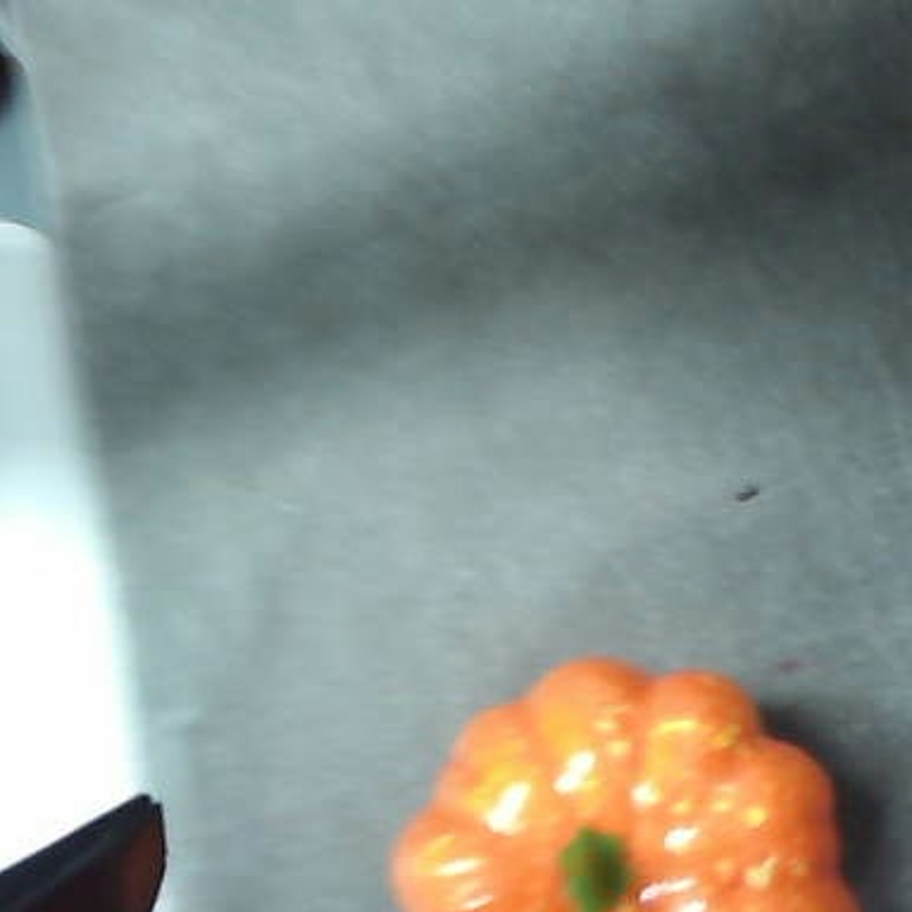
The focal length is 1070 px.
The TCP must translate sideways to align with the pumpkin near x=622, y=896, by 11 mm to the right.
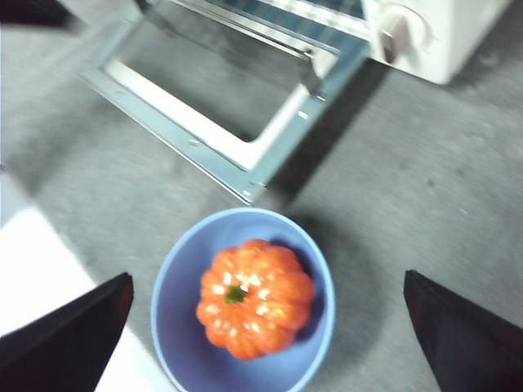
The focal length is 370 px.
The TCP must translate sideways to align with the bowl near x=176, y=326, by 70 mm to the left.
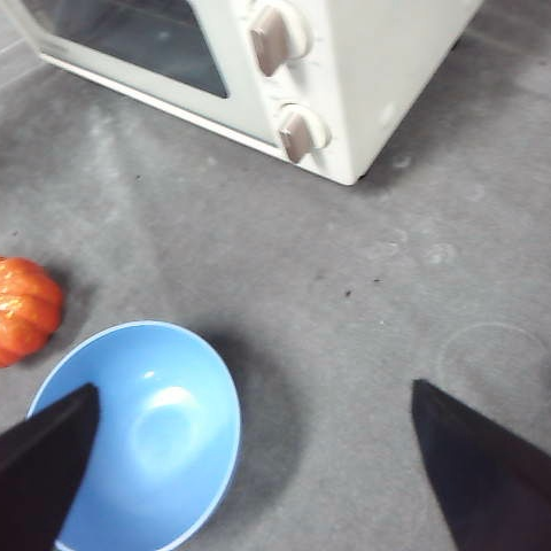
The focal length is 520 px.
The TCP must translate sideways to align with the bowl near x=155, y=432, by 67 mm to the left.
